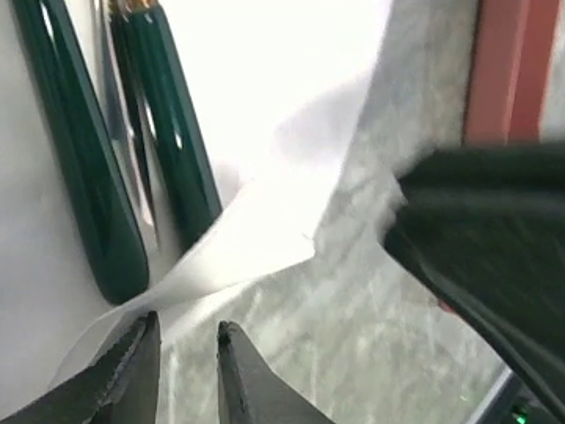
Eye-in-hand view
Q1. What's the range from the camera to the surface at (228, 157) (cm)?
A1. About 18.6 centimetres from the camera.

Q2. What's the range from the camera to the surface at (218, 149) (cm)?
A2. About 18.2 centimetres from the camera.

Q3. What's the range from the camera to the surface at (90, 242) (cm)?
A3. About 14.4 centimetres from the camera.

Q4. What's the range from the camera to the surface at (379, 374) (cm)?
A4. About 29.2 centimetres from the camera.

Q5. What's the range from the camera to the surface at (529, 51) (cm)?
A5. About 31.5 centimetres from the camera.

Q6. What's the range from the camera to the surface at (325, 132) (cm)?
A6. About 22.4 centimetres from the camera.

